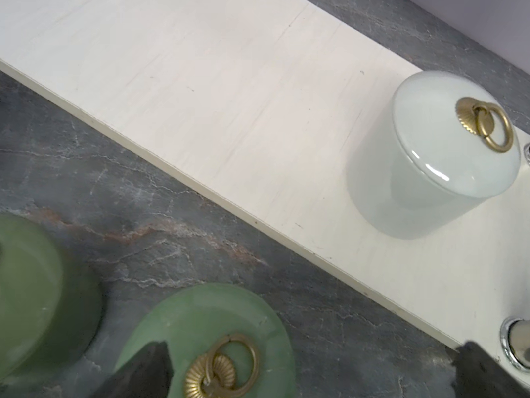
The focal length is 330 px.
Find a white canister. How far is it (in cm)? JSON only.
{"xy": [435, 159], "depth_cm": 16.0}
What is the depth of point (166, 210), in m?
0.261
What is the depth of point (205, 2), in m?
0.277
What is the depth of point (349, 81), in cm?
28.0
